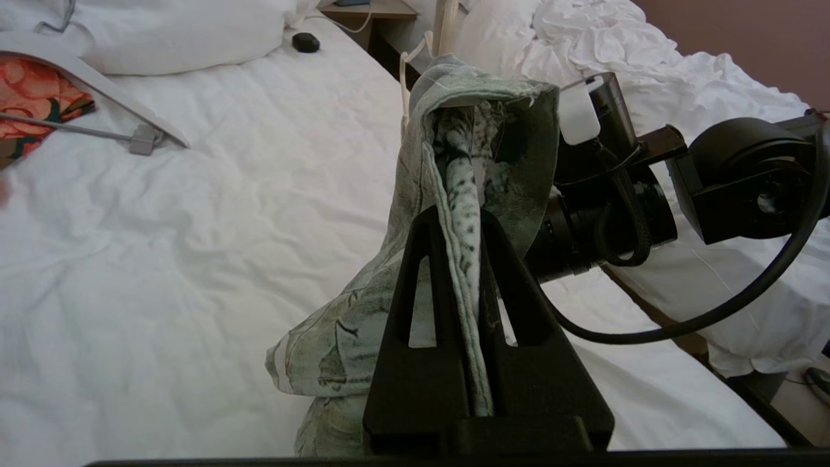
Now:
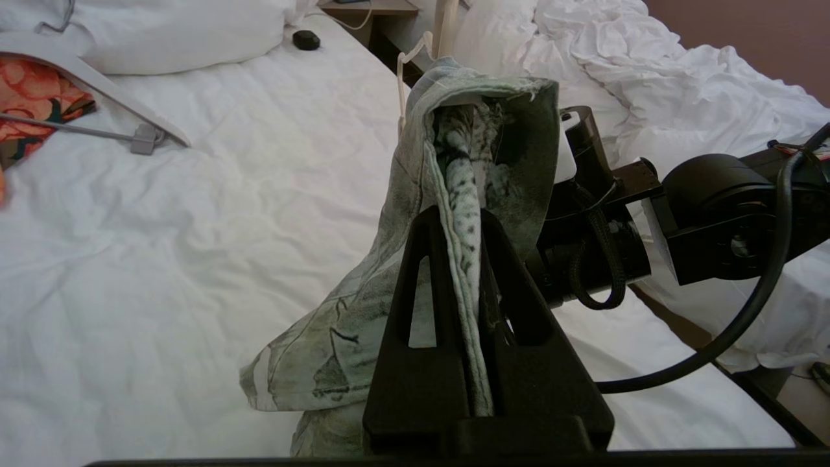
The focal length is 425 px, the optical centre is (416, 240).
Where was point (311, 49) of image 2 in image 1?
[311, 52]
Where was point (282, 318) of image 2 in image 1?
[279, 319]
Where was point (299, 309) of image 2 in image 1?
[296, 309]
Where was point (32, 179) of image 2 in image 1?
[30, 179]
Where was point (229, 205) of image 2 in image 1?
[227, 206]
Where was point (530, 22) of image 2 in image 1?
[529, 27]
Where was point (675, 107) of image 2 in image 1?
[671, 113]
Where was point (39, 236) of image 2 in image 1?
[37, 235]
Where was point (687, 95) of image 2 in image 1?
[684, 101]
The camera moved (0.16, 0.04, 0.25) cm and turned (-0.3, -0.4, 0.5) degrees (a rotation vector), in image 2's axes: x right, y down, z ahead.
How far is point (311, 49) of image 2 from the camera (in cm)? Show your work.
Same point in image 1: (311, 52)
Lens distortion: small
Corrected for the turn = (311, 52) rotated by (0.3, 0.4, -0.5) degrees = (312, 51)
Parallax in y = 51 - 49 = 2 px, too small to triangulate
Estimated depth ~ 95.1 cm
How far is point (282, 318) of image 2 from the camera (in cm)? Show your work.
Same point in image 1: (279, 319)
Lens distortion: small
Corrected for the turn = (279, 319) rotated by (0.3, 0.4, -0.5) degrees = (283, 318)
Parallax in x = 283 - 282 = 1 px, too small to triangulate
Estimated depth ~ 47.2 cm
